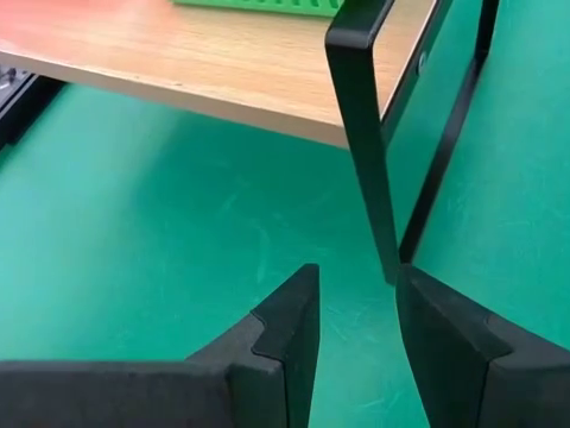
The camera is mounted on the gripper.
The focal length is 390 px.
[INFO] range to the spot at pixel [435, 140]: 0.272 m
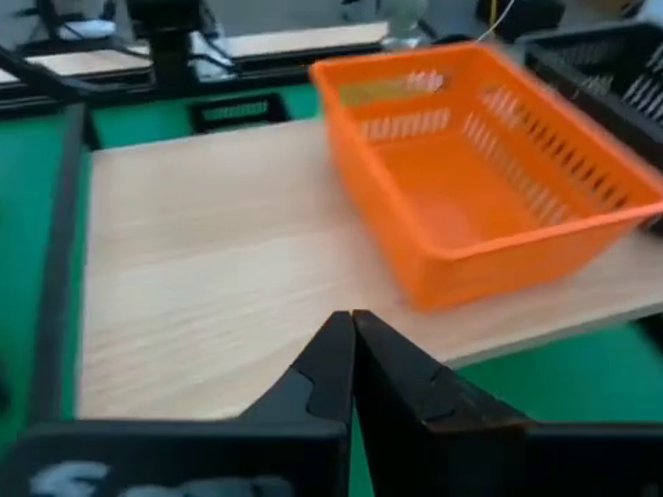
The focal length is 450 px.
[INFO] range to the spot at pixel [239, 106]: 0.520 m
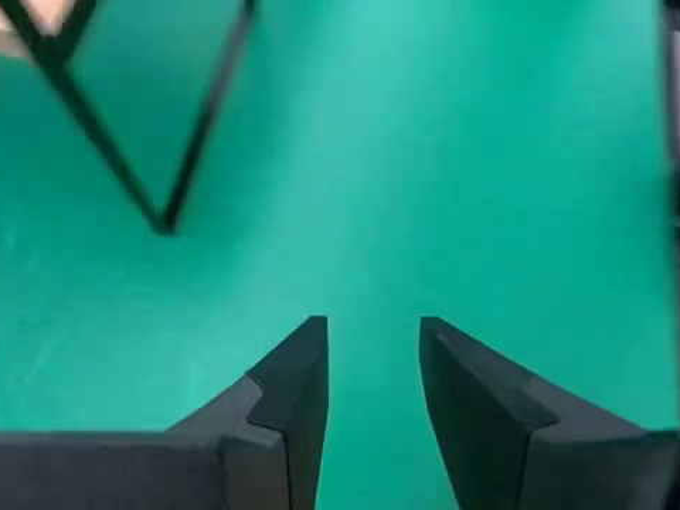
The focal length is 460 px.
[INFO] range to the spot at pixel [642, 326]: 0.283 m
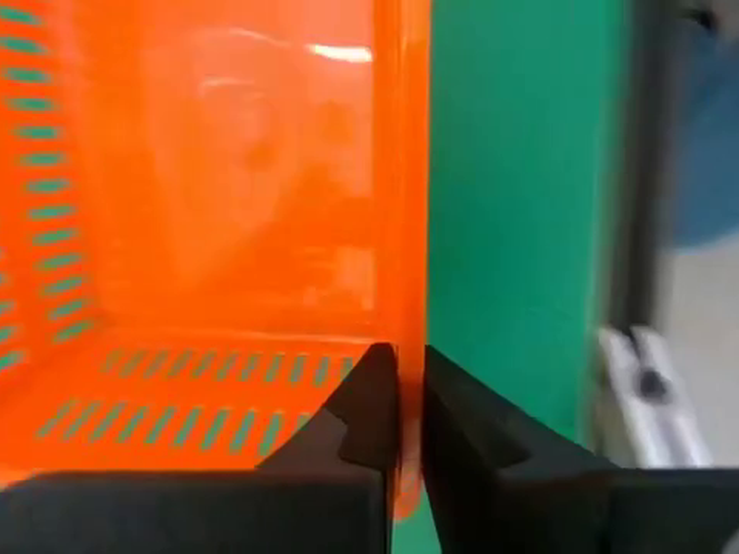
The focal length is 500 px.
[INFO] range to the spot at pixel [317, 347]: 0.176 m
